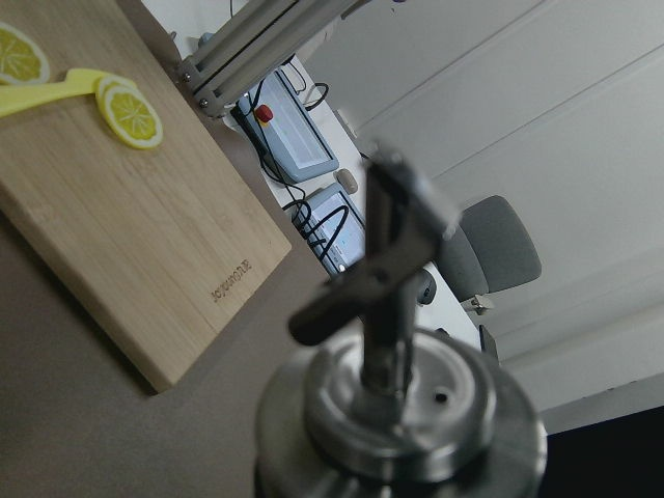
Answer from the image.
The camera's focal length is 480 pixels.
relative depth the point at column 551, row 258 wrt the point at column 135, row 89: 196.9 centimetres.
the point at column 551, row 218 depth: 232.3 centimetres.
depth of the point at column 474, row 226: 227.6 centimetres.
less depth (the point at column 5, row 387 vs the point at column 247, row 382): The point at column 5, row 387.
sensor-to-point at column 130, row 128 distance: 39.8 centimetres.
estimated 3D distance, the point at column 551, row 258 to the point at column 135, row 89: 234.9 centimetres.
